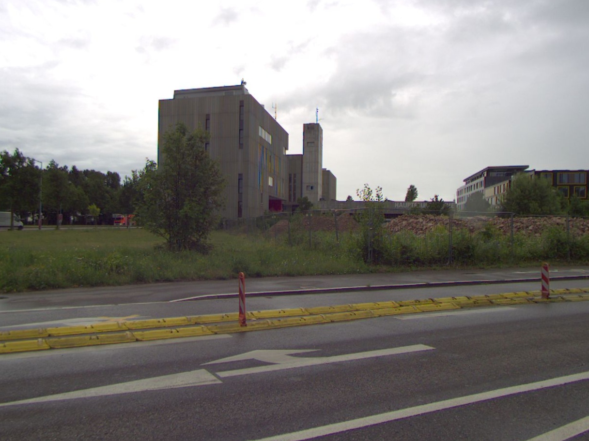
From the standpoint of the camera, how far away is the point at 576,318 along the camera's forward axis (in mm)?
8299

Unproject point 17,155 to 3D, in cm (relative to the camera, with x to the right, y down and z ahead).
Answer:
(-3605, -814, 5844)

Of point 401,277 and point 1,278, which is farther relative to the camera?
point 401,277

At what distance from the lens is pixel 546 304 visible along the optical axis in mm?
9880

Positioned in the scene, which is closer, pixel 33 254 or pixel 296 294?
pixel 296 294

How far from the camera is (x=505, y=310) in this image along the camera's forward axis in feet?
29.2

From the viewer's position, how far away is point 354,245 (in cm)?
1569

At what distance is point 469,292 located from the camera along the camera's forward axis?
11520mm

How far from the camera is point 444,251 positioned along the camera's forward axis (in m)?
17.7

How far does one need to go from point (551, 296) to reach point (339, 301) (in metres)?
4.68

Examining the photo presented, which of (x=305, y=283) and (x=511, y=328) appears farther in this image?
(x=305, y=283)

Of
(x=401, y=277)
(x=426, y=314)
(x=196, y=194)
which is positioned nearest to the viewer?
(x=426, y=314)

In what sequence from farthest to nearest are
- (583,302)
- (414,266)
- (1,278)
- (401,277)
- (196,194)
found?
(196,194), (414,266), (401,277), (583,302), (1,278)

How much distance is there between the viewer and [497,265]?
1796cm

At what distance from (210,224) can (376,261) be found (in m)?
7.03

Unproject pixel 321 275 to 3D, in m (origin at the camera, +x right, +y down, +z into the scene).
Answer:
(0.71, 1.45, 13.24)

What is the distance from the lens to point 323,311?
8277 mm

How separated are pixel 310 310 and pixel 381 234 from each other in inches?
355

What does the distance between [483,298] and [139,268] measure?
24.8 ft

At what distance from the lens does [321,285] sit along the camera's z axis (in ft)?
37.0

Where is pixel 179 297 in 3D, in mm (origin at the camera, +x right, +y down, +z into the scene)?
(-2286, 1471, 9286)

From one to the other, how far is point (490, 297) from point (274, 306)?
14.6 feet

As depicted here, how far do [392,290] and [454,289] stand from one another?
63.0 inches
